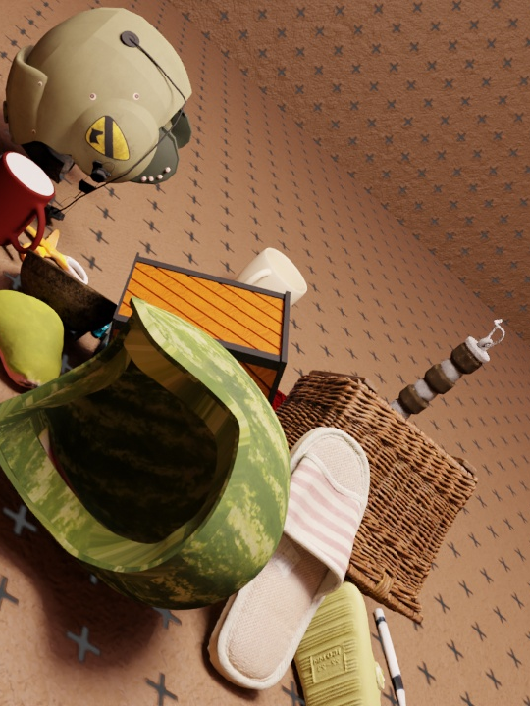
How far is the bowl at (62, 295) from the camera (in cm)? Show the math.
Endpoints: (22, 262), (111, 321)
Physical size ~ 11.8 cm
Apparent size = sqrt((111 - 22)**2 + (321 - 262)**2) = 107 px
Focal length ~ 900 px
Distance = focal length * physical size / apparent size = 900 * 11.8 / 107 = 99.3 cm
